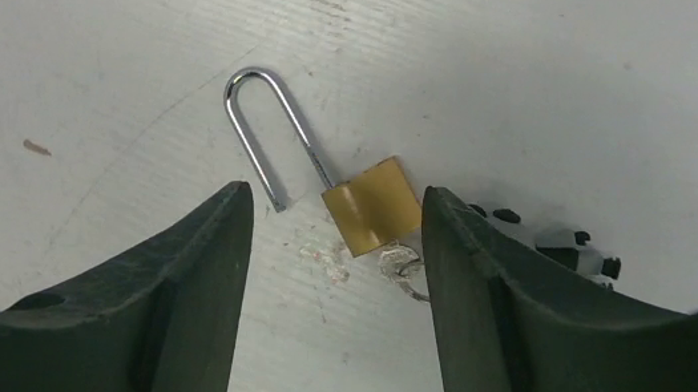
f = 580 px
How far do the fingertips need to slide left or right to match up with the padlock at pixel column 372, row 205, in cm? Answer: right by 1.2 centimetres
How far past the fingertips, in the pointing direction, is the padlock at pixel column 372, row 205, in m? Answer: 0.027 metres
